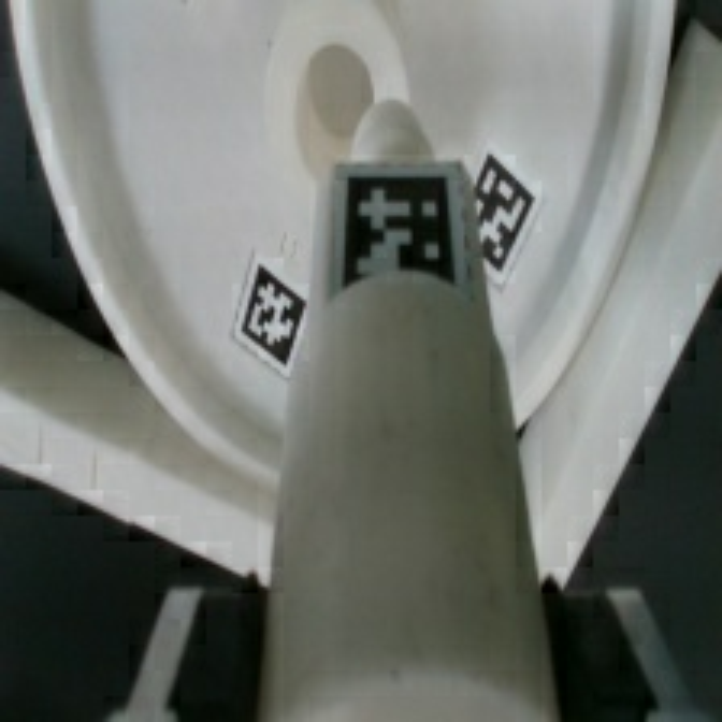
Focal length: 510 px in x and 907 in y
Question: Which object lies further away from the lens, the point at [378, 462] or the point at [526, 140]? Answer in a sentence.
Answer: Between the point at [378, 462] and the point at [526, 140], the greater distance from the camera belongs to the point at [526, 140].

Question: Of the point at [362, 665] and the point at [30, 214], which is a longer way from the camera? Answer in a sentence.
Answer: From the camera's viewpoint, the farther of the point at [362, 665] and the point at [30, 214] is the point at [30, 214].

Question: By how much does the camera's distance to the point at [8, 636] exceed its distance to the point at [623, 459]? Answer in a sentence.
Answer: From the camera, the point at [8, 636] is more distant than the point at [623, 459] by 81 mm.

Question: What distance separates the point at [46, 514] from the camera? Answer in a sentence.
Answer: The distance from the camera to the point at [46, 514] is 243 mm.

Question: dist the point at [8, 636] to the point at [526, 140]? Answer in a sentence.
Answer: A string stretched from the point at [8, 636] to the point at [526, 140] would measure 293 mm.

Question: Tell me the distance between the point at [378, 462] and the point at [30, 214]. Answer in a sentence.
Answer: A straight line from the point at [378, 462] to the point at [30, 214] would be 181 mm long.

